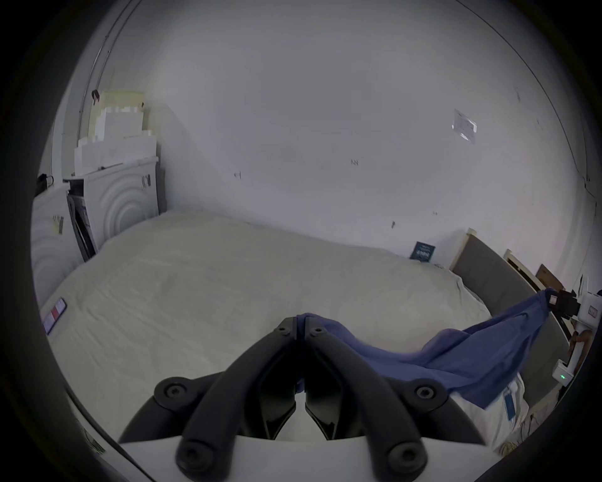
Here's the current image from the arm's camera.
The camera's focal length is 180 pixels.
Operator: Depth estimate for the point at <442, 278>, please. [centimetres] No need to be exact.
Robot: 86
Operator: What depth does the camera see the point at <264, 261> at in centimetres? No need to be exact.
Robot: 71
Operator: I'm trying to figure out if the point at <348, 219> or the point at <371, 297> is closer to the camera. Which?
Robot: point at <371, 297>
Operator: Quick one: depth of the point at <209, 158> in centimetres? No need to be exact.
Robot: 94
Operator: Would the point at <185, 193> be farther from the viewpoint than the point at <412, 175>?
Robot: yes
